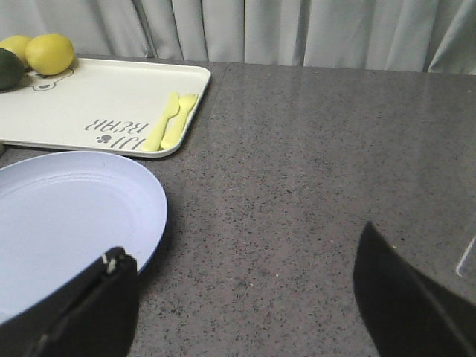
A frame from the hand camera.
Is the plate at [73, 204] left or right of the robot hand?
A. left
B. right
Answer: A
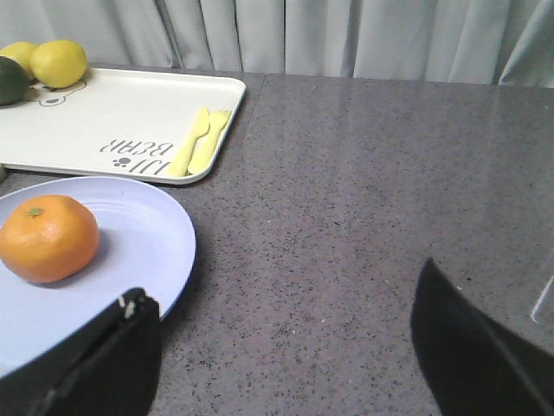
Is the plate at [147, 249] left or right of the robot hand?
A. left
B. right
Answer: A
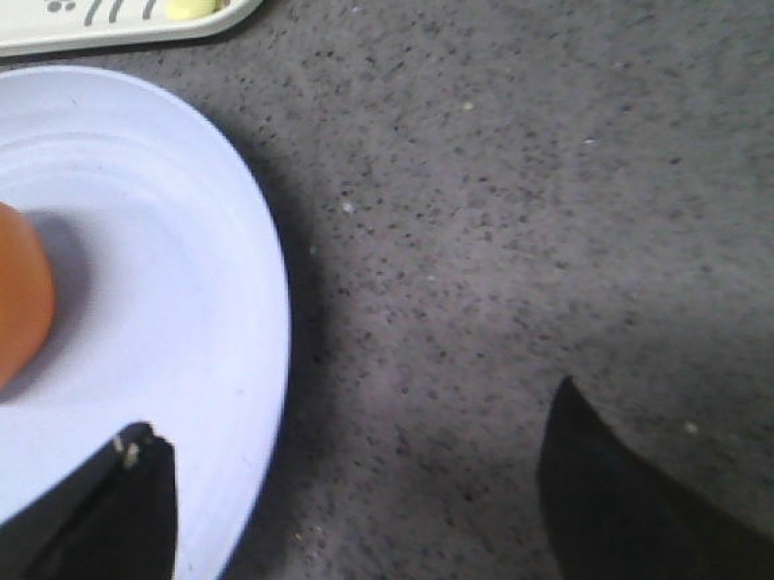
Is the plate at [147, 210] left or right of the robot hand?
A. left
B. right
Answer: A
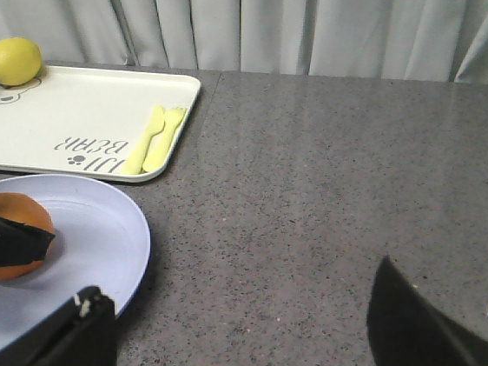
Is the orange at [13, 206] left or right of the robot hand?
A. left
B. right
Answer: A
